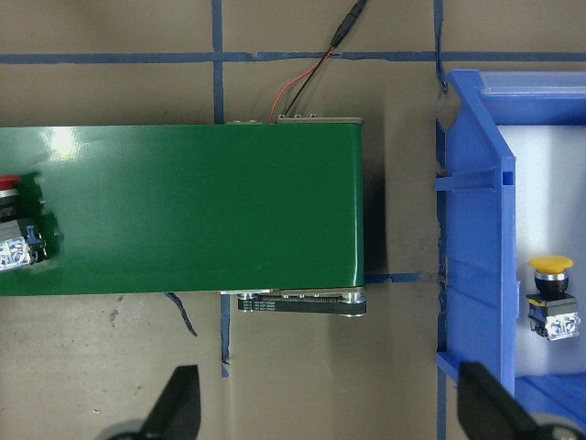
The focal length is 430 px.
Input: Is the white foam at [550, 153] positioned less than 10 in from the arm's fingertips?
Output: nope
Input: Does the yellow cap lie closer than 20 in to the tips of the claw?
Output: yep
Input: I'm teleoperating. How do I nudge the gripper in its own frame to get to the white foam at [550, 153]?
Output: right 9.9 in, then up 3.7 in, then forward 11.5 in
